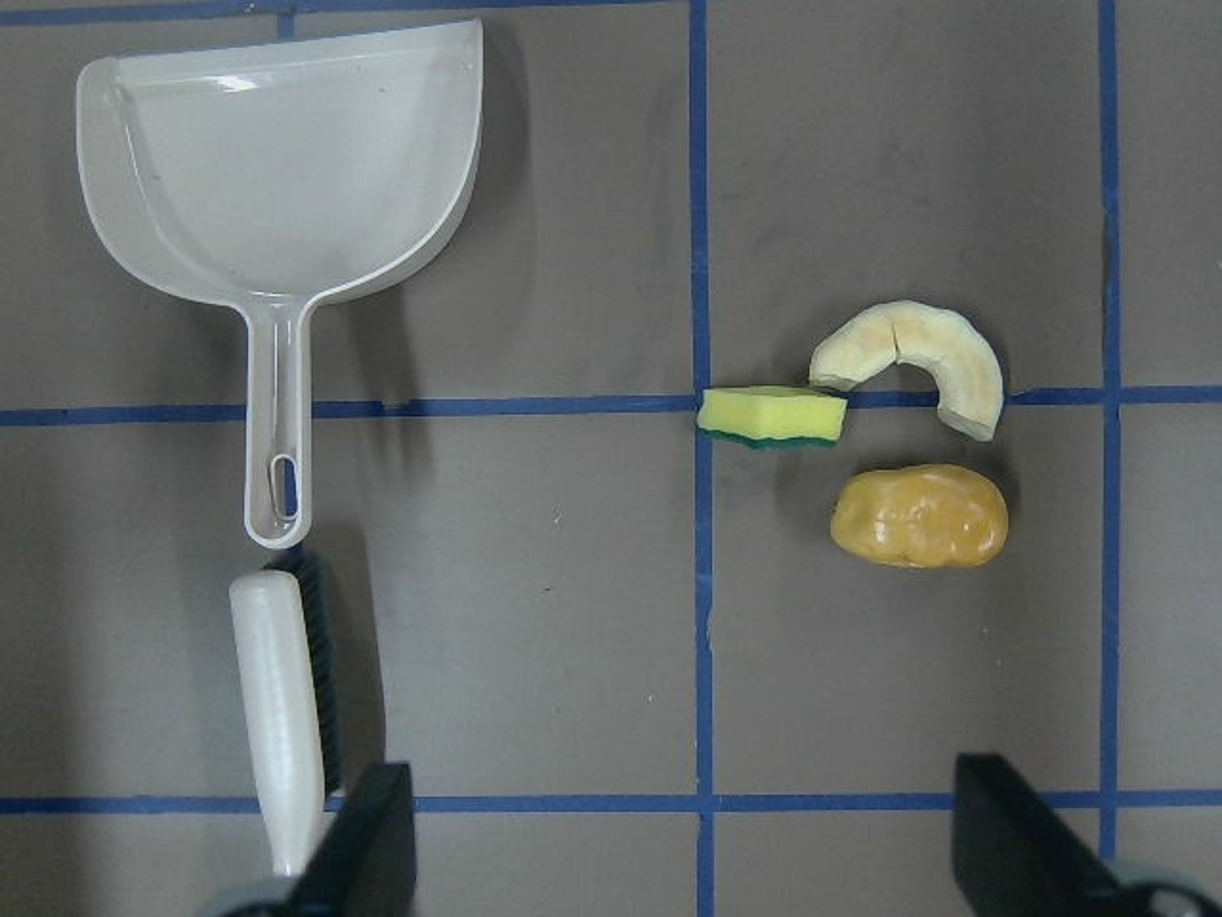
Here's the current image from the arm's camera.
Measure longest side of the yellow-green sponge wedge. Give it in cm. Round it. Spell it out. eight centimetres
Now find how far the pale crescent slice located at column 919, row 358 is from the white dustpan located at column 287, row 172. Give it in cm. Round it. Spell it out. thirty-eight centimetres
